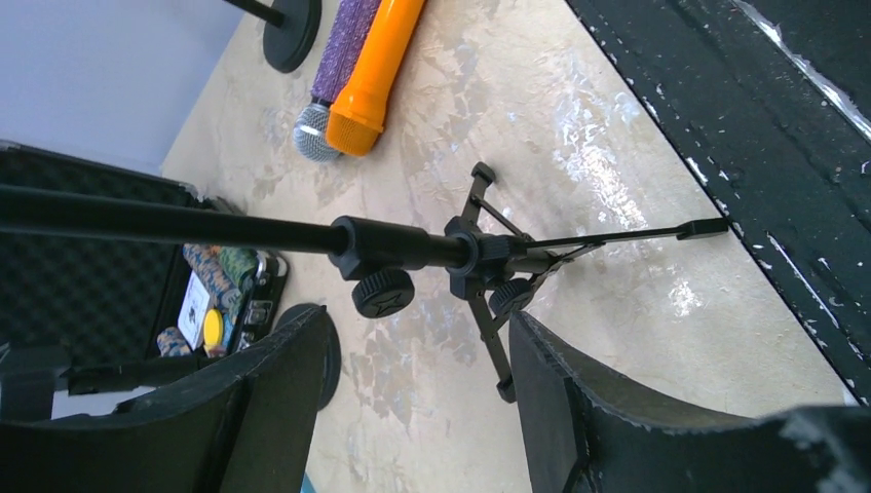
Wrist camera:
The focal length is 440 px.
Tell me whether the stand at pixel (376, 249) is left or right of the end effector. Answer in a sentence. -> The answer is left.
Tool tip moves 1 cm along its heading. Still short of the stand at pixel (376, 249) afterwards? Write 1 for yes and 0 for no. -> 1
How far do I need to slide sideways to line up with the orange microphone at pixel (357, 110)? No need to be exact. Tell me briefly. -> Approximately 6 cm left.
Robot, how far forward along the gripper's pointing direction is the orange microphone at pixel (357, 110) from your fingertips? No need to be exact. Tell me briefly. -> 26 cm from the fingertips.
